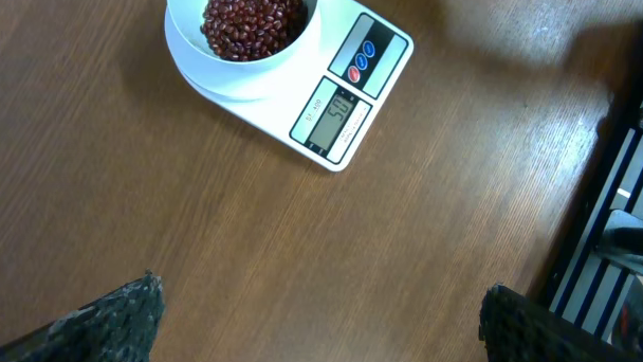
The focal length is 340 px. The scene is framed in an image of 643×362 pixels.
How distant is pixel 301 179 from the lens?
34.1 centimetres

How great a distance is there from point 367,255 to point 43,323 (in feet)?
1.053

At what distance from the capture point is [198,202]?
0.341m

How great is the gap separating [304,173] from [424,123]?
0.131 meters

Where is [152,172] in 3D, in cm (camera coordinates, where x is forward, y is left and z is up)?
(34.4, 16.8, 0.9)

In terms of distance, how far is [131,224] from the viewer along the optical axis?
34.1 centimetres

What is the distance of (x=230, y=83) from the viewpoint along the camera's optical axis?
306 mm

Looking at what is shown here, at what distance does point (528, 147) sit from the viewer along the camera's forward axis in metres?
0.340

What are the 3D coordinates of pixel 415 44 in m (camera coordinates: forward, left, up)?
(0.349, -0.096, 0.140)

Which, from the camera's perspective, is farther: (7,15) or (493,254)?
(7,15)

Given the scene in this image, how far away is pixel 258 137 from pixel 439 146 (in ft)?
0.594

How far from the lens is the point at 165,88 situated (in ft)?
1.149

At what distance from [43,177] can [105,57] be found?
13.5 cm

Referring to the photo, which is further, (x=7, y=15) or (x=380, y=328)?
(x=7, y=15)

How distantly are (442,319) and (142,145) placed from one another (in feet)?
1.124

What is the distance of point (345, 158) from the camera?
1.072ft

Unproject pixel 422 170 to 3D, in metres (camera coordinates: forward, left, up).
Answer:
(0.340, -0.101, 0.010)

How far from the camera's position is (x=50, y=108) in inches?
13.81

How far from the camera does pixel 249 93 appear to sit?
0.308 metres

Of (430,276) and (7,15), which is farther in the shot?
(7,15)

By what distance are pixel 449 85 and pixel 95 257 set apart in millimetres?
393
